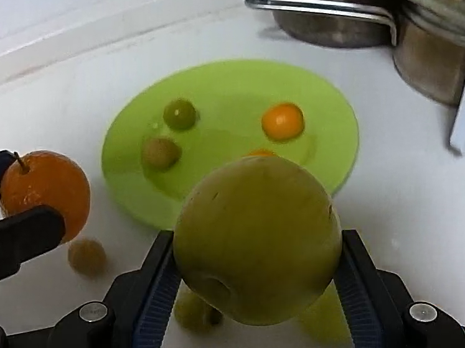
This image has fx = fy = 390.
The real-world width of the large yellow-green fruit at [256, 245] is close to 0.047 m.
For the large yellow-green fruit at [256, 245] versus the orange fruit at [42, 178], the deeper object is the orange fruit.
